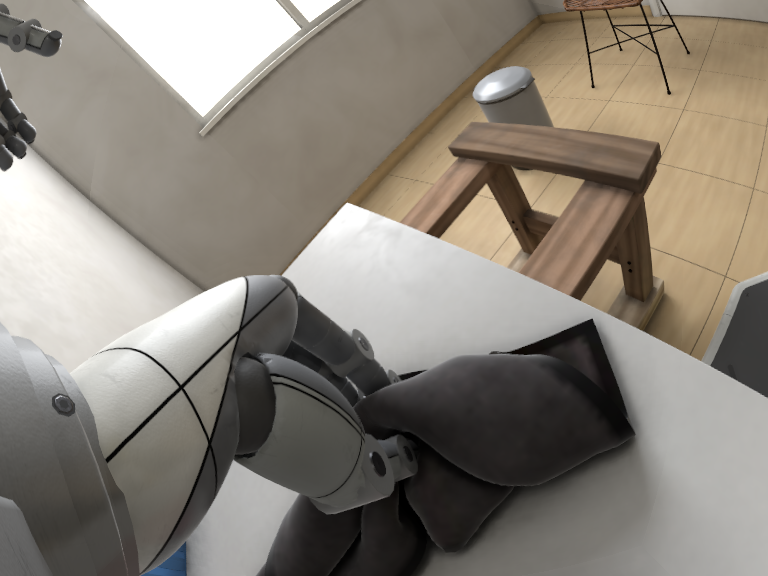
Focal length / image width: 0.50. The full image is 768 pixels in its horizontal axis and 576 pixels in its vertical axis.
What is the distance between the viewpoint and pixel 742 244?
73.0 centimetres

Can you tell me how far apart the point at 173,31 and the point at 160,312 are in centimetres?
133.1

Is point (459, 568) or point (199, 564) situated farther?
point (199, 564)

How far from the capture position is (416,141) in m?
2.138

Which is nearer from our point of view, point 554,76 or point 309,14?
point 309,14

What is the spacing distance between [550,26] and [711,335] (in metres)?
2.573

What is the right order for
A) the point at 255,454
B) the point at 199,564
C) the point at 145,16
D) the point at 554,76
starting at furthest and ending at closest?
the point at 554,76 > the point at 145,16 > the point at 199,564 > the point at 255,454

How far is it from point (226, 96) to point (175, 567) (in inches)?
73.29

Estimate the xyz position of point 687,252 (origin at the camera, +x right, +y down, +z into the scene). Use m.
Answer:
(0.865, -0.101, 0.843)

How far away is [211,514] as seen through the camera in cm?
23.8

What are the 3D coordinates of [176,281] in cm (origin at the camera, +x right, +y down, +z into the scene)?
(-95.5, -3.0, 157.6)

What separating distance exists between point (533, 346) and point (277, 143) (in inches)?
72.75

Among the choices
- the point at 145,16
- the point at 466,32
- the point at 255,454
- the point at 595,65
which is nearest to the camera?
the point at 255,454

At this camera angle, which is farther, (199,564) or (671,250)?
(671,250)

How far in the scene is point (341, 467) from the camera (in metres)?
0.093

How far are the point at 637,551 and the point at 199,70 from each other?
6.697 ft

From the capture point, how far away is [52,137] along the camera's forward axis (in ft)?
3.793

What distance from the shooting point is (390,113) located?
1996 mm

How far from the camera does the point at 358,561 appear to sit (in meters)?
0.140

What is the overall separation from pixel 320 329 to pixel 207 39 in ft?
6.386

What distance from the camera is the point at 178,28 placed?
52.39 inches

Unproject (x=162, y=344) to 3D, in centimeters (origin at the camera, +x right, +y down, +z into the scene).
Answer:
(-4.4, 1.1, 6.7)

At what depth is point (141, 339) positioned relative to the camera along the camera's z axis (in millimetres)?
67
